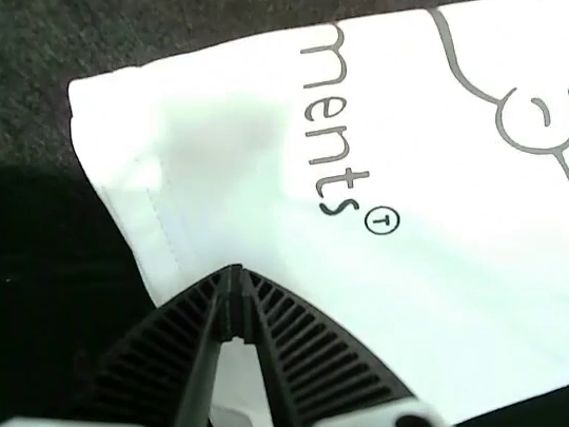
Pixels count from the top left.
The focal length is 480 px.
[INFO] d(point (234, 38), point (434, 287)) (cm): 10
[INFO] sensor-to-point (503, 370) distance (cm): 17
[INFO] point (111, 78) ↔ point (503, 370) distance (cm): 16
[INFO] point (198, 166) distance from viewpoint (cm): 15
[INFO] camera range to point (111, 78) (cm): 15
